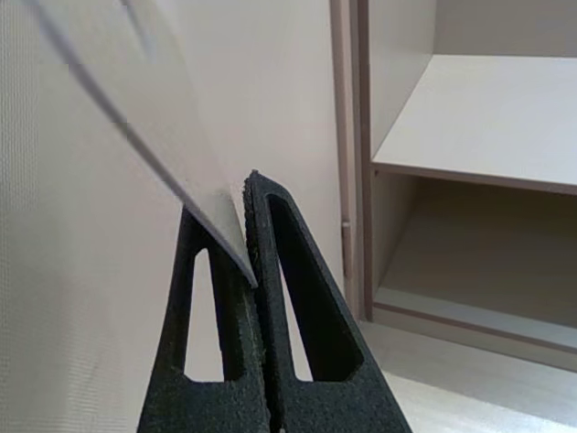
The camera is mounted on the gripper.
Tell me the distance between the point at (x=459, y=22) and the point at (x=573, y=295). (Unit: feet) 1.9 ft.
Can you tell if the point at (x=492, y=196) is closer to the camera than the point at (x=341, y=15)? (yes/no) No.
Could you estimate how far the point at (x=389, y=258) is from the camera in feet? 4.1 ft.
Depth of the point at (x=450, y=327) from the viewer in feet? 3.8 ft.
